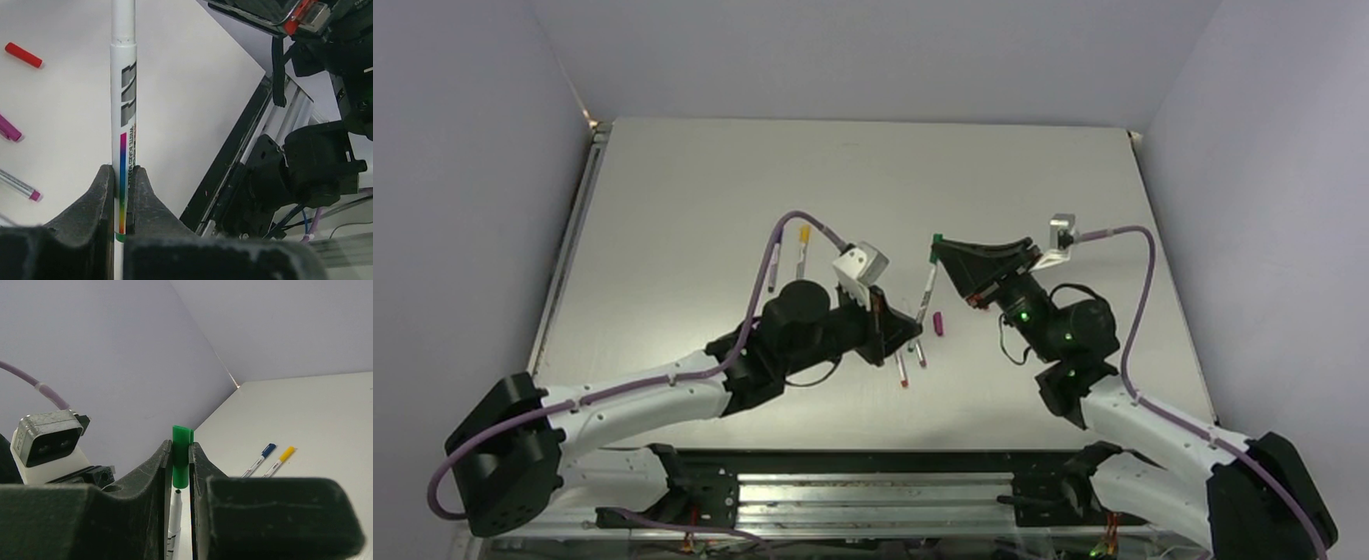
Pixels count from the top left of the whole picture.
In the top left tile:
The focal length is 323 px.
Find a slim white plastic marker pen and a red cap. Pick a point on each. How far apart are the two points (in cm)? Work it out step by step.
Slim white plastic marker pen: at (122, 61), depth ≈ 11.3 cm
Red cap: at (24, 56), depth ≈ 36.9 cm
Difference in the image plane ≈ 14.3 cm
Depth difference = 36.9 - 11.3 = 25.6 cm
Straight-line distance = √(difference in the image plane² + depth difference²) = √(14.3² + 25.6²) = 29.3 cm
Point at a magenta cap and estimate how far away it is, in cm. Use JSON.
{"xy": [2, 124], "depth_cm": 32.4}
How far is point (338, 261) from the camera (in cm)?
94.8
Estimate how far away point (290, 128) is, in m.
0.58
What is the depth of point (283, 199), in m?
0.41
